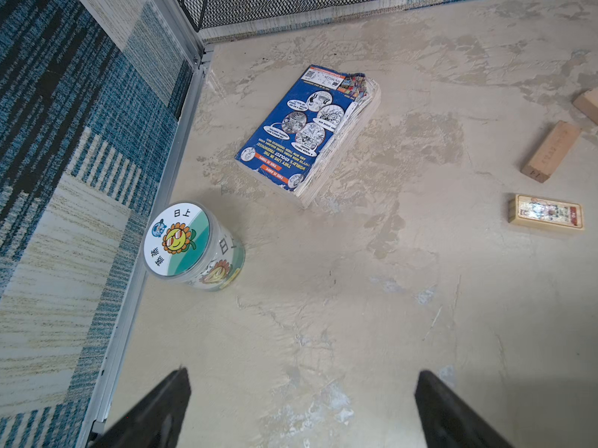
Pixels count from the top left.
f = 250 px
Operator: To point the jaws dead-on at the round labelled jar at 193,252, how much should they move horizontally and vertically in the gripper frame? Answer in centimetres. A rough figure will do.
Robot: Left 11 cm, down 6 cm.
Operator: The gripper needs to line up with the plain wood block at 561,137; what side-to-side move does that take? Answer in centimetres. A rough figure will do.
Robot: Right 31 cm.
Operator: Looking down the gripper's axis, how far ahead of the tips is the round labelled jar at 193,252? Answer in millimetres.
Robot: Roughly 151 mm.
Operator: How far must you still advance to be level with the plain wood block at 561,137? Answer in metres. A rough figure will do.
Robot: Roughly 0.23 m.
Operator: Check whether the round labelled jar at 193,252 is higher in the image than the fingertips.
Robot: Yes.
